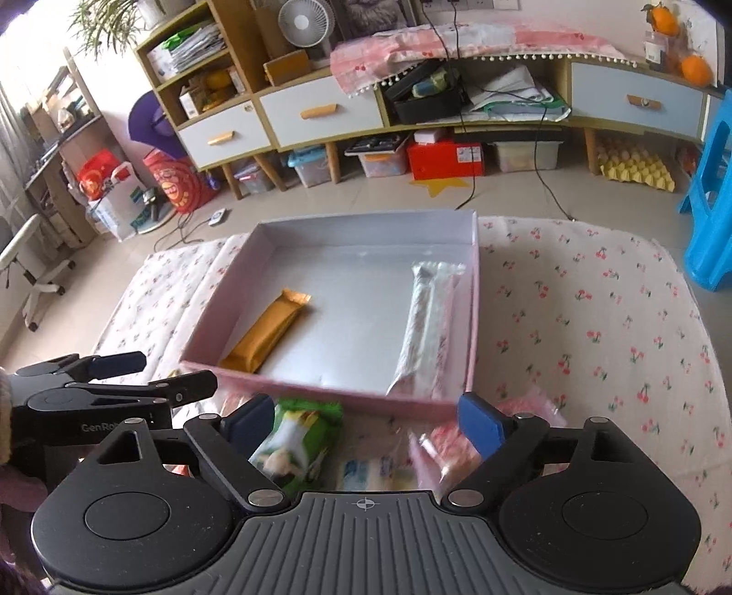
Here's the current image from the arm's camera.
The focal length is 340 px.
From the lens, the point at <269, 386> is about 24.9 centimeters away.
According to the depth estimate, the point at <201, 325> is 30.6 centimeters from the camera.
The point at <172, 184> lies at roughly 125.9 centimeters from the camera.
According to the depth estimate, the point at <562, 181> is 84.9 centimeters from the camera.
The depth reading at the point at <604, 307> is 25.7 centimeters.
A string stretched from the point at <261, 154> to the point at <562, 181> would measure 101.2 centimeters.
